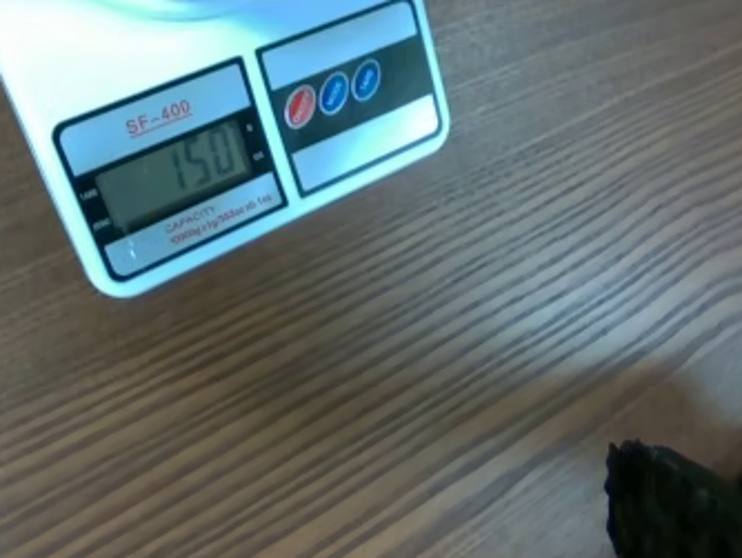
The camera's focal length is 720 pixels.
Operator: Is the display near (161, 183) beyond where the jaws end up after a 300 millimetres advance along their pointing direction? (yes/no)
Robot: no
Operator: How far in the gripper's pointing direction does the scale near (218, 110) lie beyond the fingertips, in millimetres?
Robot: 164 millimetres
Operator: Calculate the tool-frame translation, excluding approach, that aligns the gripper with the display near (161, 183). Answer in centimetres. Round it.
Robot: left 4 centimetres and down 2 centimetres
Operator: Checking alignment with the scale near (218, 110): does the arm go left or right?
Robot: left
